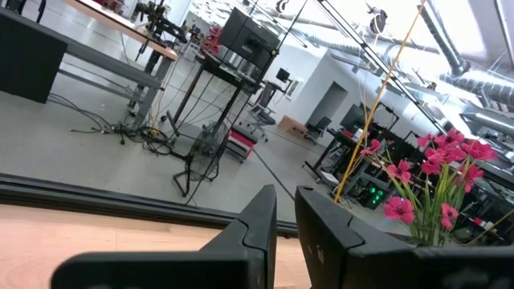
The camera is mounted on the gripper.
The pink flowers near [434, 166] lies to the gripper's right.
Along the tool axis, the pink flowers near [434, 166] sits beyond the tool tip by 10.6 in.
